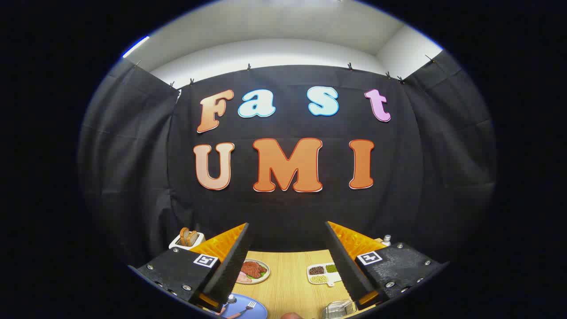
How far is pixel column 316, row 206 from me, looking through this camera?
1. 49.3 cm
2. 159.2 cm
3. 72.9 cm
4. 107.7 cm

3

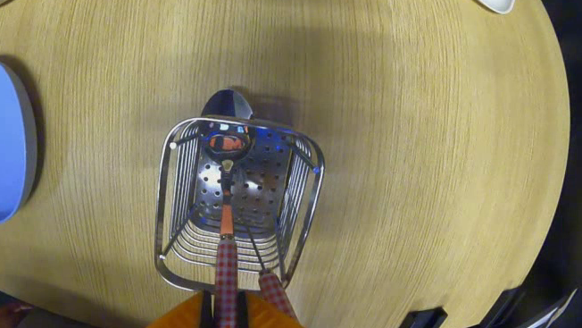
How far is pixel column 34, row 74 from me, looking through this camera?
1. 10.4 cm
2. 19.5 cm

2

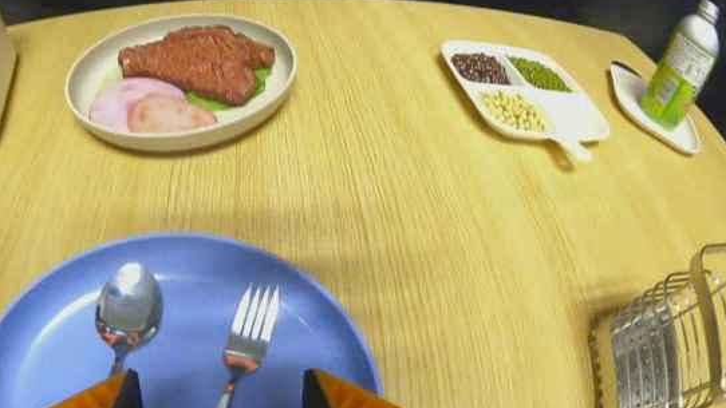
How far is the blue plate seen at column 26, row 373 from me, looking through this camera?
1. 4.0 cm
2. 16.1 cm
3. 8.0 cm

2

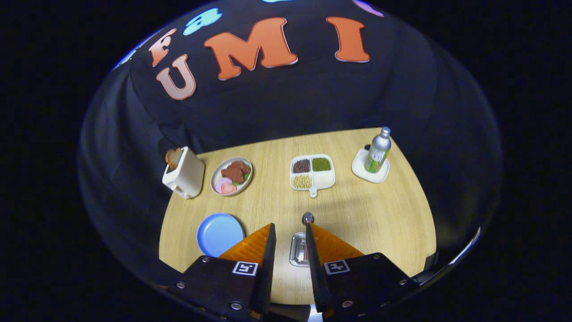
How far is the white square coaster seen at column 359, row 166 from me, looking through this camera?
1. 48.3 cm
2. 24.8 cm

1

